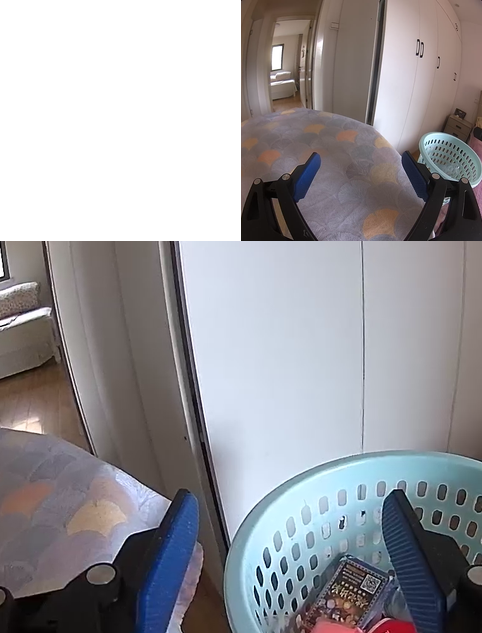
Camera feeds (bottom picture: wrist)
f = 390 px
What is the depth value of the pale blue basket at <287, 533>?
[A] 65 cm
[B] 34 cm
=> [B] 34 cm
What is the depth value of the spot at pixel <33, 351>?
[A] 229 cm
[B] 340 cm
=> [B] 340 cm
What is the depth value of the dark printed packet at <351, 592>?
[A] 36 cm
[B] 126 cm
[C] 67 cm
[D] 19 cm
=> [A] 36 cm
What is the depth value of the white wardrobe at <357, 279>?
[A] 276 cm
[B] 561 cm
[C] 135 cm
[D] 66 cm
=> [D] 66 cm
What is the depth value of the spot at pixel <478, 294>?
[A] 86 cm
[B] 120 cm
[C] 61 cm
=> [A] 86 cm
What is the depth value of the spot at pixel <161, 269>?
[A] 23 cm
[B] 36 cm
[C] 83 cm
[D] 54 cm
=> [D] 54 cm
Which object, the spot at pixel <392, 257> or the spot at pixel <353, 609>, has more distance to the camera?
[A] the spot at pixel <353, 609>
[B] the spot at pixel <392, 257>
=> [B] the spot at pixel <392, 257>
